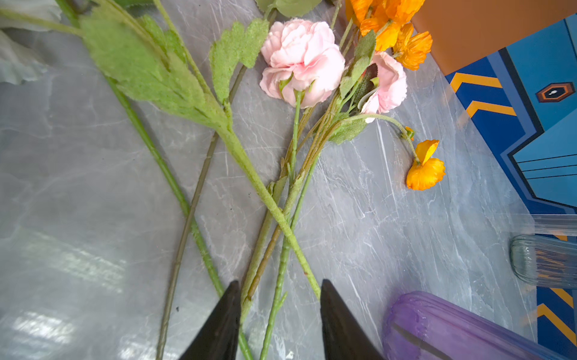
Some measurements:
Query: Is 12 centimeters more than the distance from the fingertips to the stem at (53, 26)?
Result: nope
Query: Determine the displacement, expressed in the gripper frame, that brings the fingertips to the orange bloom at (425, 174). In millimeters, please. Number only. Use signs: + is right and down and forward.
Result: (+207, +37, +191)
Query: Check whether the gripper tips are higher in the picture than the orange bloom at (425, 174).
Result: nope
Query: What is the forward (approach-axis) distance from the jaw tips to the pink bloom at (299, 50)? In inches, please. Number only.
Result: 4.9
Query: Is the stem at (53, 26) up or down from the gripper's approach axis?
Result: up
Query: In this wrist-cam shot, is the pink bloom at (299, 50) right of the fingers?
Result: yep
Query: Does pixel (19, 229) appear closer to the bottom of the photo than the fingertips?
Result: nope
